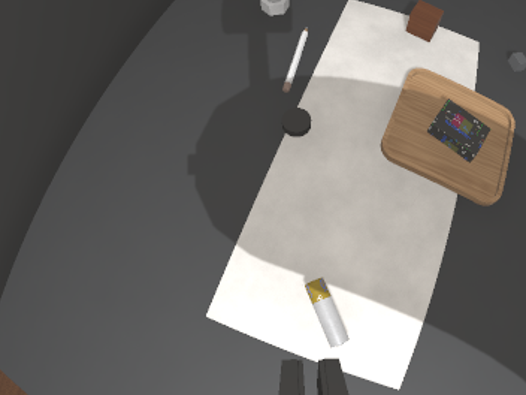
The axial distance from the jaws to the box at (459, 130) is 31 centimeters.
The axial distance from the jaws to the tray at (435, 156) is 31 centimeters.
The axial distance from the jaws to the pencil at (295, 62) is 41 centimeters.
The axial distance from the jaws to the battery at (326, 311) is 19 centimeters.
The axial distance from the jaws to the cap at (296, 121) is 34 centimeters.
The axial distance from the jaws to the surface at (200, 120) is 36 centimeters.
